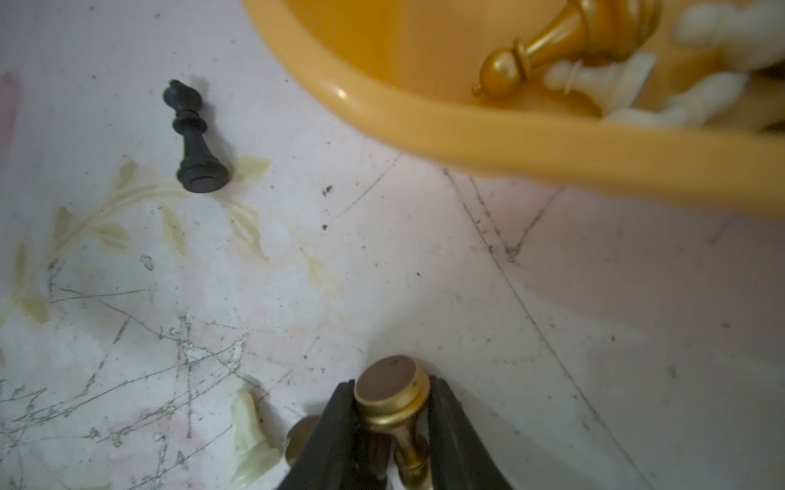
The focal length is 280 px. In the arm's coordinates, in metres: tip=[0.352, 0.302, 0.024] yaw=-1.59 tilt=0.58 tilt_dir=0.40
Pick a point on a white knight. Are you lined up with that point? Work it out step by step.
White knight: at (249, 437)
Where the gripper would land: (389, 396)
Gap right in the image ≈ -0.055 m
Gap up in the image ≈ -0.020 m
Image right, in the arm's axes = (cos(yaw), sin(yaw)) = (cos(-1.59), sin(-1.59)) = (-0.019, -1.000)
Image up, in the arm's axes = (-sin(yaw), cos(yaw)) = (1.000, -0.019)
Move = gap right × image right + gap up × image up = -0.055 × (-0.019, -1.000) + (-0.020) × (1.000, -0.019) = (-0.019, 0.055) m
Goal = tip + move = (0.352, 0.302) + (-0.019, 0.055) = (0.333, 0.357) m
Distance to move = √((-0.019)² + 0.055²) = 0.058 m
Lined up (within 0.02 m)? 0.058 ≥ 0.02, so no
